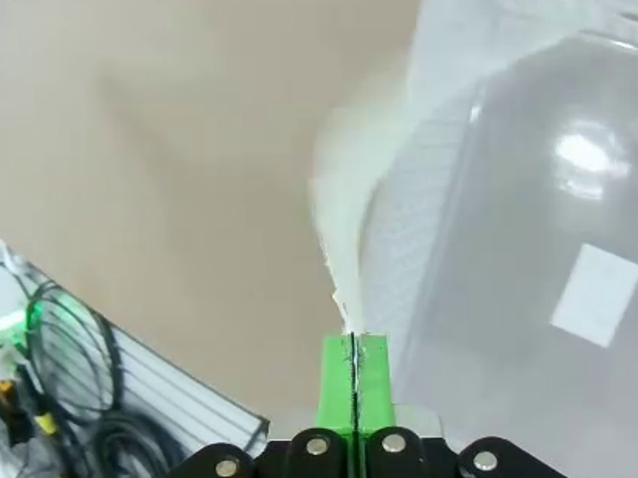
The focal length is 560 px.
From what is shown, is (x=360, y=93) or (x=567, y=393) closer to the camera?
(x=567, y=393)

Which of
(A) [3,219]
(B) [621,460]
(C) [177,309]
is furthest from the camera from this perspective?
(A) [3,219]

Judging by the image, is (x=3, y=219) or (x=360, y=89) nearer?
(x=360, y=89)

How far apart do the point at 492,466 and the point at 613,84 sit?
0.773 ft

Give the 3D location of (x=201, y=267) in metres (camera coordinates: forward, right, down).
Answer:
(0.430, -0.091, 0.022)

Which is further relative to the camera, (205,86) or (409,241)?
(205,86)

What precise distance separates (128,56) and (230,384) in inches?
11.02

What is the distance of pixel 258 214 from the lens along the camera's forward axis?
1.279 ft

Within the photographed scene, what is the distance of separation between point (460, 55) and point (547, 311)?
14.8 cm

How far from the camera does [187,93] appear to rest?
407mm

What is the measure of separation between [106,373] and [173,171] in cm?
47.9

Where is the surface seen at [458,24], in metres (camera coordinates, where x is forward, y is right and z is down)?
(0.248, 0.065, -0.102)

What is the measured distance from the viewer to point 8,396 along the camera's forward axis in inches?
36.29

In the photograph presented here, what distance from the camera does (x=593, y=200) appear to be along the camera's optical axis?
10.65 inches

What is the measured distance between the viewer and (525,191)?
29.0 centimetres

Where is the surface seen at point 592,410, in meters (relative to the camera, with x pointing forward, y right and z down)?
(0.289, 0.156, 0.101)

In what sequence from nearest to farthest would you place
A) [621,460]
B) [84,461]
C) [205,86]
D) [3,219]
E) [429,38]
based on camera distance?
[429,38] → [621,460] → [205,86] → [3,219] → [84,461]

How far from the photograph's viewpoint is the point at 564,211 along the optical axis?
0.920 feet

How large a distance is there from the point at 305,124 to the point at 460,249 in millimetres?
126

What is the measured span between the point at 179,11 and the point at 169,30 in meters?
0.02

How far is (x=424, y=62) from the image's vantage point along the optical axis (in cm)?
23.8

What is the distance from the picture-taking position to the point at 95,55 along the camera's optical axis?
1.507ft

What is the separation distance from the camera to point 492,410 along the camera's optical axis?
323 millimetres
